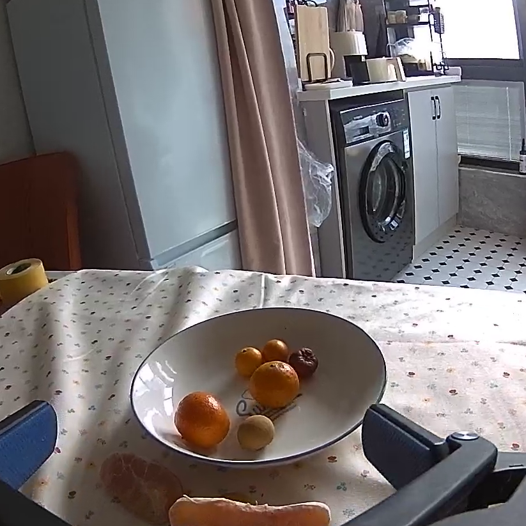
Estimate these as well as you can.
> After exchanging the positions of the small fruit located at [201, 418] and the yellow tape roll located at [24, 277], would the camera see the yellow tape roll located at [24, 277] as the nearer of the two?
yes
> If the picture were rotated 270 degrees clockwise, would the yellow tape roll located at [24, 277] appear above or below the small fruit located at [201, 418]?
below
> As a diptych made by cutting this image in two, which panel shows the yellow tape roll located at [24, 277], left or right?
left
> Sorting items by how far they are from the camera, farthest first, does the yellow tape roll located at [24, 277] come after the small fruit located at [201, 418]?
no
